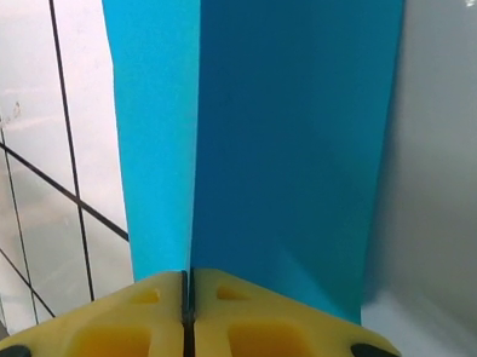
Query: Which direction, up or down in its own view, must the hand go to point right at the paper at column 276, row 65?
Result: up
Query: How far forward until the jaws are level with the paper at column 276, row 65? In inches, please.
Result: 0.9
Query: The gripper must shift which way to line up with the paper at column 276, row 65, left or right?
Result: right
